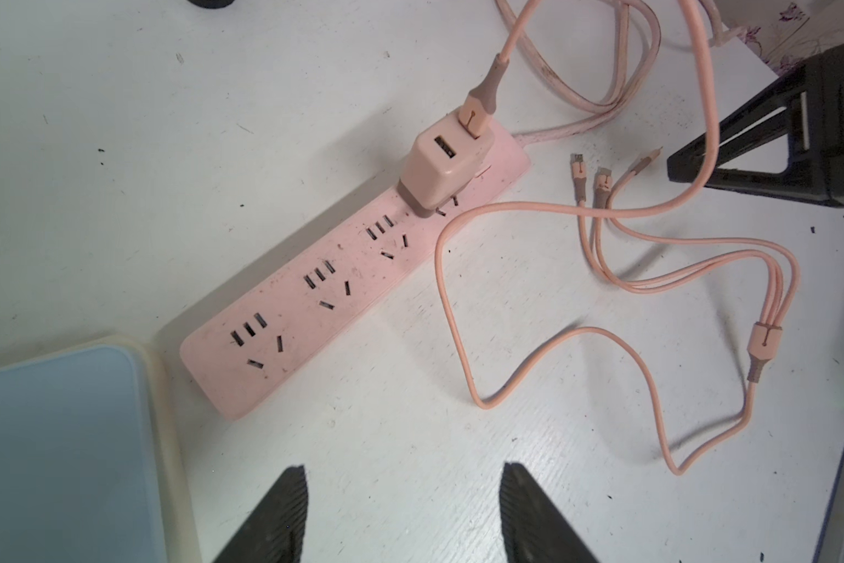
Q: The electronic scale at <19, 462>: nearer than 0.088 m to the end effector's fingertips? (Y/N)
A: N
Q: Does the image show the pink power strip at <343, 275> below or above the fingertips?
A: above
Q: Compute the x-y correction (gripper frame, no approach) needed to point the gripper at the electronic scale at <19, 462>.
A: 0.146 m to the left / 0.034 m down
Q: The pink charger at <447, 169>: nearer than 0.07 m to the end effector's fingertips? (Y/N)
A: N
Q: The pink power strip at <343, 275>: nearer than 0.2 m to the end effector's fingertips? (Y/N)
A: Y
